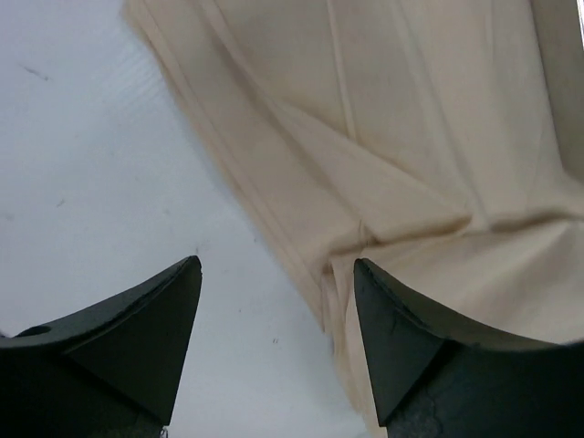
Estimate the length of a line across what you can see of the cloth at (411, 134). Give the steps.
True size ≈ 22.3 cm
Edge pixels: (257, 225), (540, 60)
Size in pixels = sqrt((540 - 257)^2 + (225 - 60)^2) = 328 px
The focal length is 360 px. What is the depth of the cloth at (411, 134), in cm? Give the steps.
Depth = focal length * true size / size in pixels = 360 * 22.3 / 328 = 24.5 cm
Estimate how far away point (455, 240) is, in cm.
29.9
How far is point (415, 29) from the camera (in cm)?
21.7
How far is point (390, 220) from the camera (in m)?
0.284
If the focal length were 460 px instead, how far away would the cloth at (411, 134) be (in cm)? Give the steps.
Depth = focal length * true size / size in pixels = 460 * 22.3 / 328 = 31.3 cm
